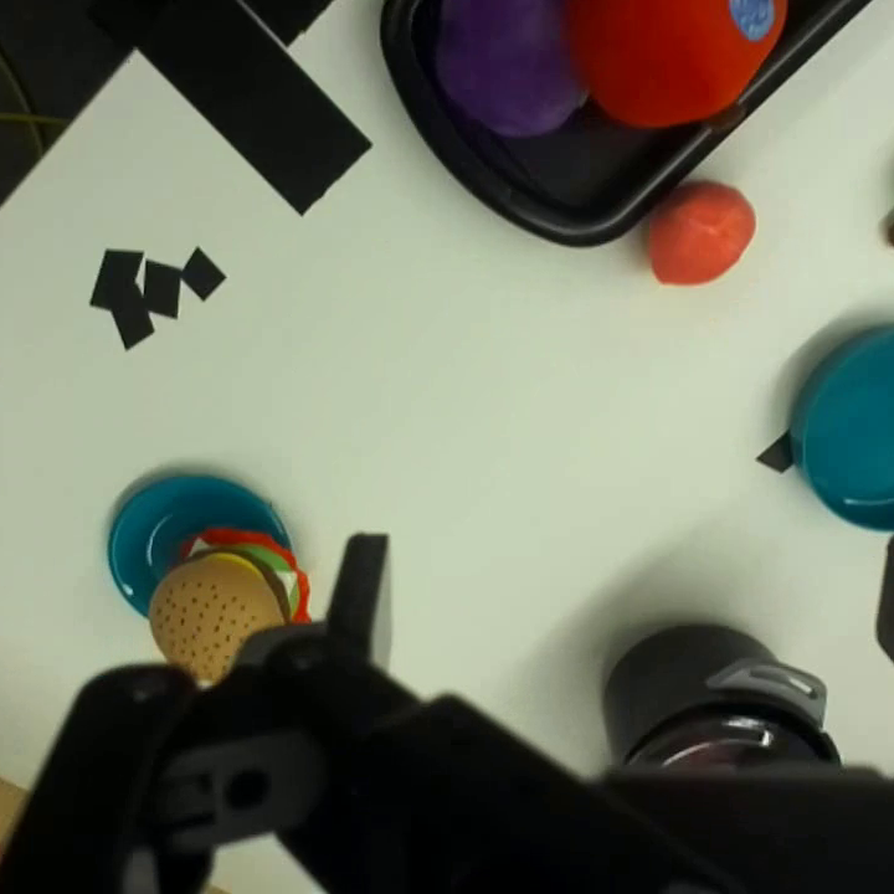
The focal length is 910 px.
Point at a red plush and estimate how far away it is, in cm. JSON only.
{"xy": [668, 54], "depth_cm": 33.2}
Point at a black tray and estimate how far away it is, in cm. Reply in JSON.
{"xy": [575, 181], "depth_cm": 44.2}
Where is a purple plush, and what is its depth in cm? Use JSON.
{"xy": [503, 60], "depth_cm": 37.9}
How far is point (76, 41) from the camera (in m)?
1.142
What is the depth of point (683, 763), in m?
0.457
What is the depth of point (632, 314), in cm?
47.6
